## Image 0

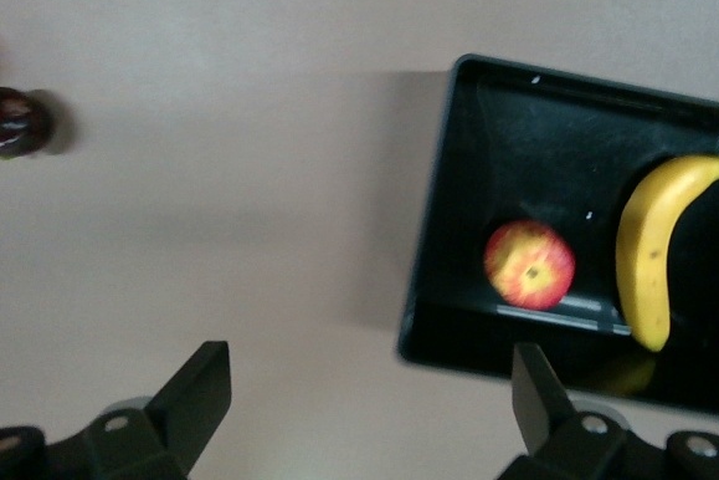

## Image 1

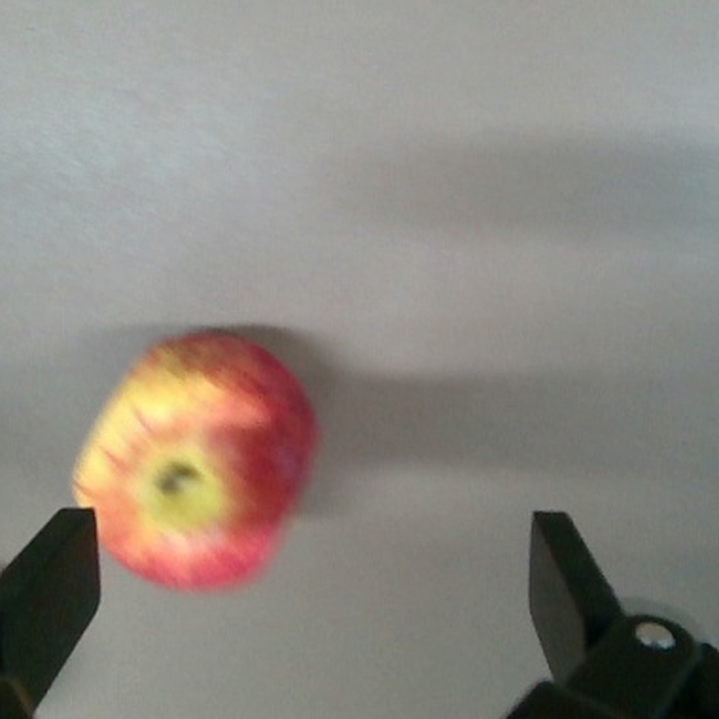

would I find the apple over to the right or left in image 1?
left
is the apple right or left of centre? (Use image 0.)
right
